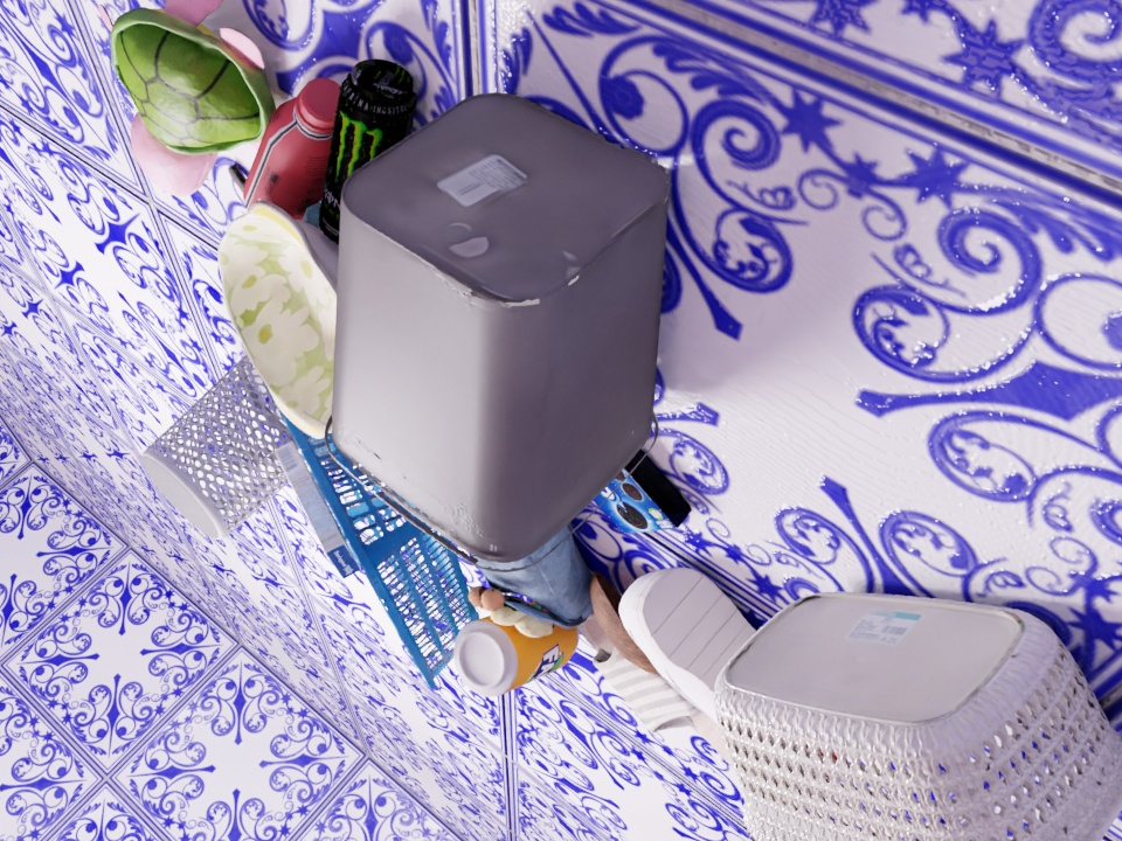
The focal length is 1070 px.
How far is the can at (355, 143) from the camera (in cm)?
76.0
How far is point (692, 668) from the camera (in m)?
0.892
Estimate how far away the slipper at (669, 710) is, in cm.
108.2
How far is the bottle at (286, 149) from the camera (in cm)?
83.4
